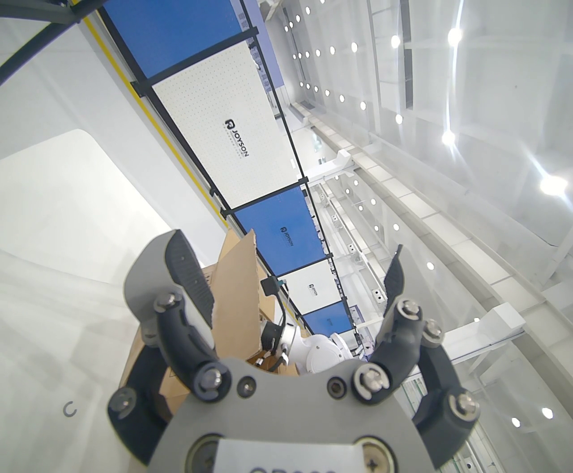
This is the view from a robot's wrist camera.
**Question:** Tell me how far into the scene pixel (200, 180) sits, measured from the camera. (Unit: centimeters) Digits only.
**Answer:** 255

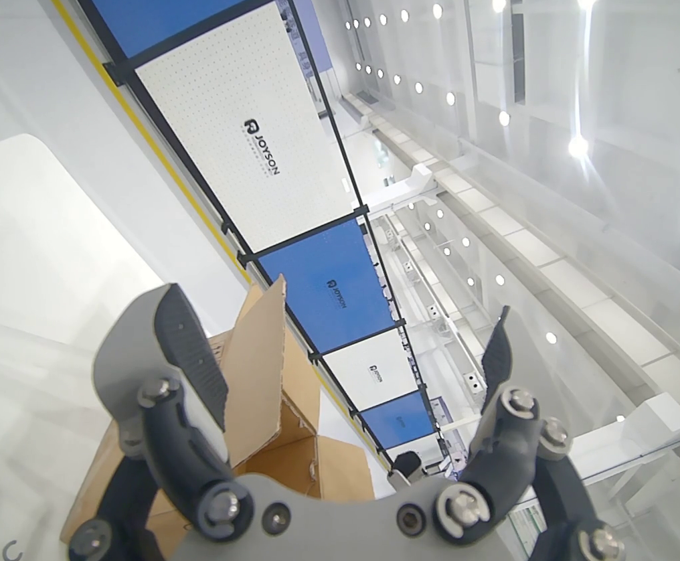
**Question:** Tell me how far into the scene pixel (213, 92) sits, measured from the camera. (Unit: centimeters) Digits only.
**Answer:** 211

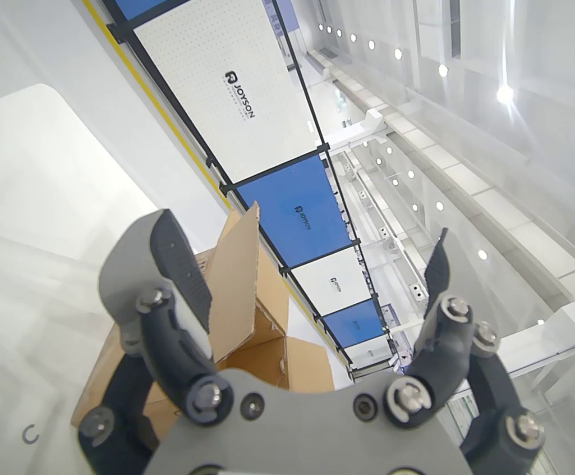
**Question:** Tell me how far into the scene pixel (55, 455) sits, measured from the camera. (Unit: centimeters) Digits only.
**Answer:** 30

